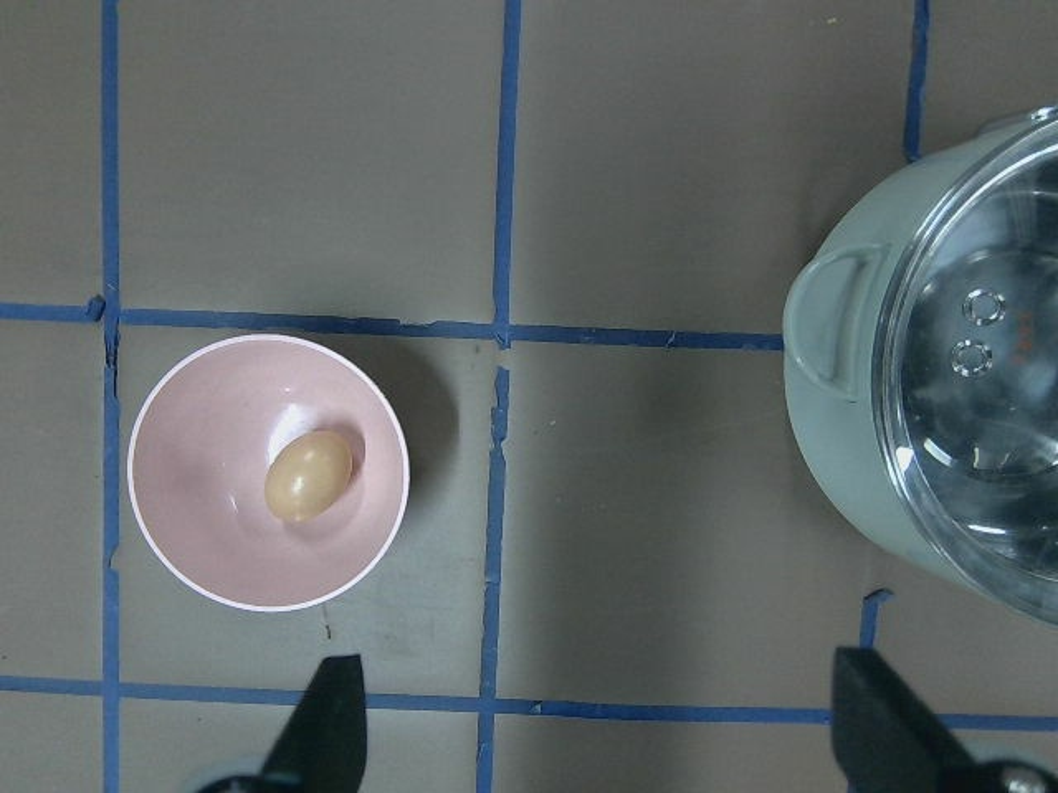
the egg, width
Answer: Close to 5.7 cm.
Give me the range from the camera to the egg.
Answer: 43.9 cm from the camera.
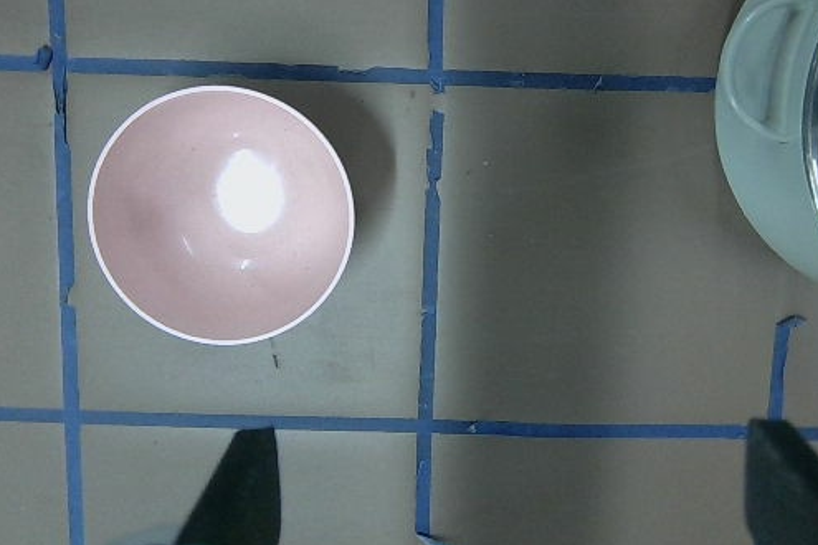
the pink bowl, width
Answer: Close to 14.7 cm.
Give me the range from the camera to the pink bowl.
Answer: 48.9 cm from the camera.
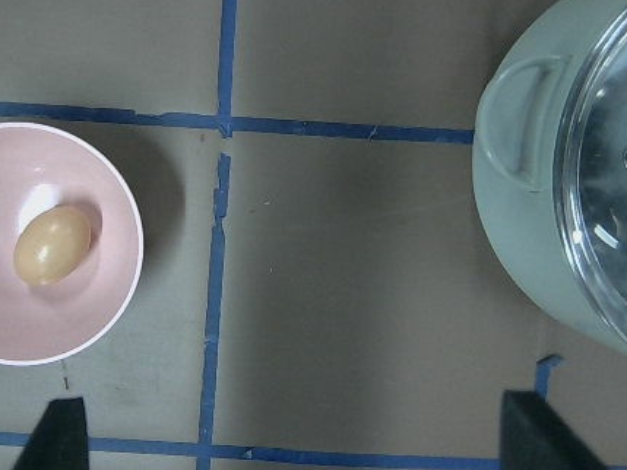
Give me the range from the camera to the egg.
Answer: 44.0 cm from the camera.
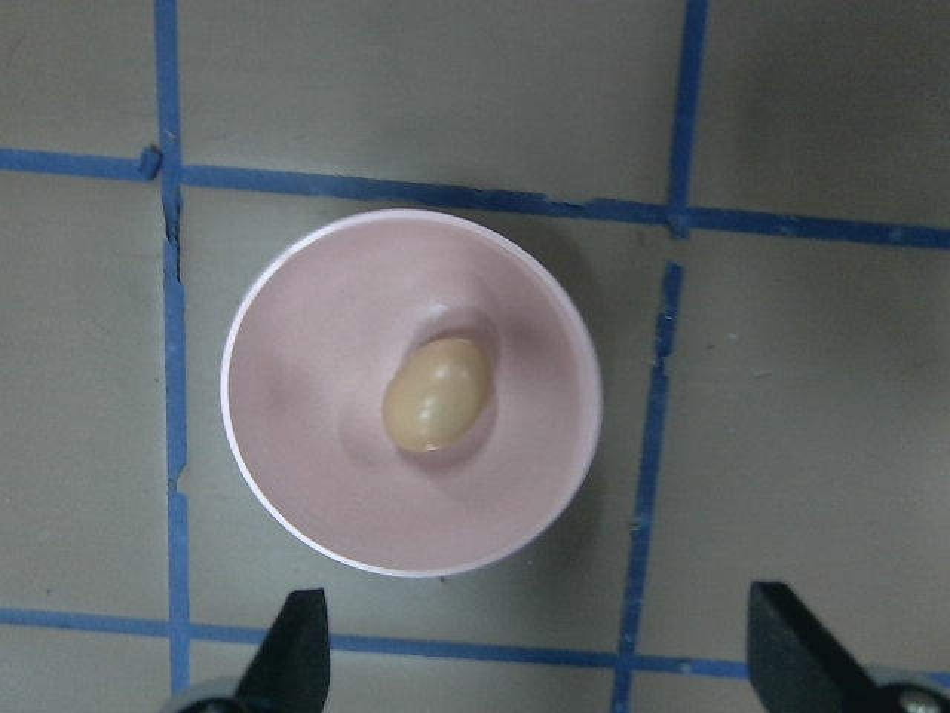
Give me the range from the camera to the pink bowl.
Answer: 31.6 cm from the camera.
